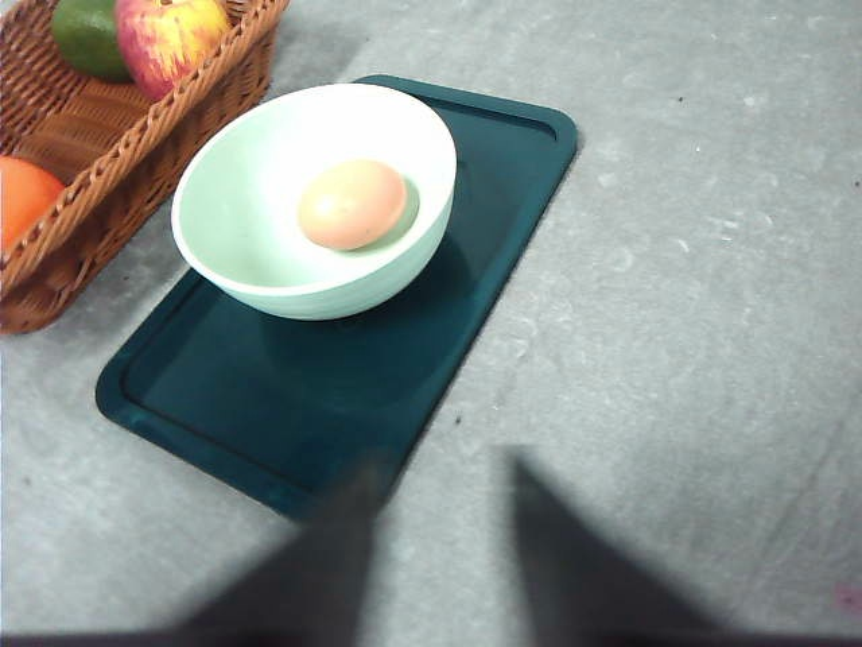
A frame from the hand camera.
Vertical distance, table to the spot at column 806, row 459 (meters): 0.000
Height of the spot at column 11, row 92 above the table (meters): 0.036
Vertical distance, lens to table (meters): 0.253
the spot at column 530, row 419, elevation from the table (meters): 0.000
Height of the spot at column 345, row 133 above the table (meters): 0.043
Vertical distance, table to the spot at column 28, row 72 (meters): 0.038
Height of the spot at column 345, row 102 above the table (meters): 0.056
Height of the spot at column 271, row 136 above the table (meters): 0.051
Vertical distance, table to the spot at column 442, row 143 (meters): 0.060
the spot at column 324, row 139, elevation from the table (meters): 0.041
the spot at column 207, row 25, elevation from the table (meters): 0.062
